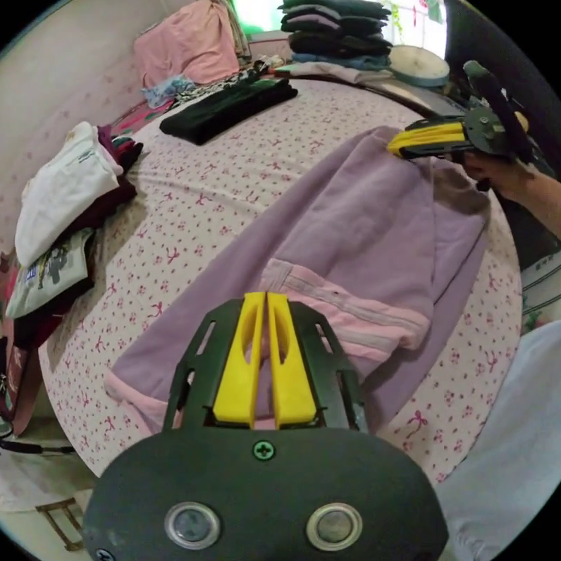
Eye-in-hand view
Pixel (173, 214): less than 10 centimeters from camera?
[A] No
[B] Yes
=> [A] No
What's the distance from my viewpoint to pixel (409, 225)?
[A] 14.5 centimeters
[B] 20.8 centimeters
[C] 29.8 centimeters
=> [B] 20.8 centimeters
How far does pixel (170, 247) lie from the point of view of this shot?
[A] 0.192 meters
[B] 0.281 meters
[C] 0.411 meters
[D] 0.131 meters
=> [B] 0.281 meters
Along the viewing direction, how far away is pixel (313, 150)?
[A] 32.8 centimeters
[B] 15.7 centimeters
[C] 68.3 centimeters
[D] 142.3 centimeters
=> [A] 32.8 centimeters
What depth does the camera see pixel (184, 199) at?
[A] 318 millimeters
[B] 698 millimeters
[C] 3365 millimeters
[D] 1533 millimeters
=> [A] 318 millimeters
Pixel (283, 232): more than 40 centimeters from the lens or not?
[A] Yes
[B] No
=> [B] No
